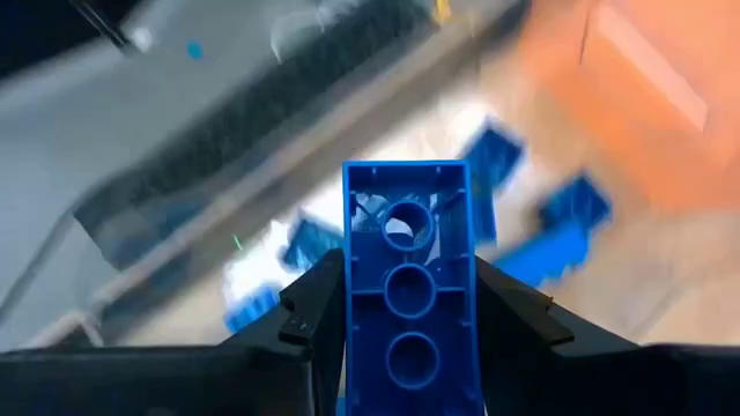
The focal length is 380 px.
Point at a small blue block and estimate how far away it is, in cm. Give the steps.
Position in the image: (579, 203)
Endpoints: (559, 189), (587, 230)
Size in the image = sqrt((587 - 559)^2 + (230 - 189)^2) = 50 px
Actual size ≈ 2.9 cm
Depth = focal length * actual size / size in the image = 380 * 2.9 / 50 = 22.0 cm
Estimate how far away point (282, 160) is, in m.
0.231
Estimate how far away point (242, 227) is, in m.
0.229
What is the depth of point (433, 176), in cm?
9.8
